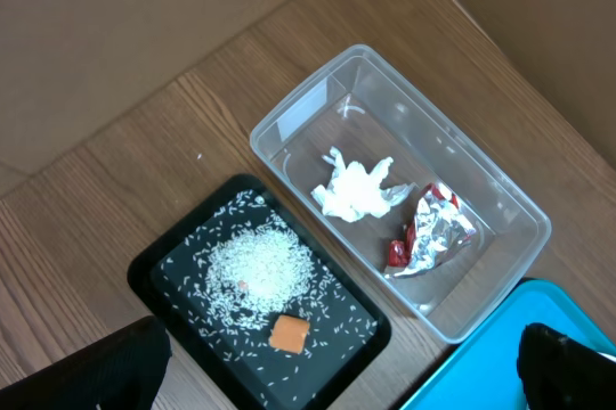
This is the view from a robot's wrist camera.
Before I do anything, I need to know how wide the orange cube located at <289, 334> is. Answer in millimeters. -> ~39 mm
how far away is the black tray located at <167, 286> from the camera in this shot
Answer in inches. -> ~17.6 in
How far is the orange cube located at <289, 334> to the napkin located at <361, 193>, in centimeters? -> ~18.8 cm
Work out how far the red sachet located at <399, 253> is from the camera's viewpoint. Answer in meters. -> ~0.444 m
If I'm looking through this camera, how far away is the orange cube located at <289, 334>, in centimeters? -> ~43.2 cm
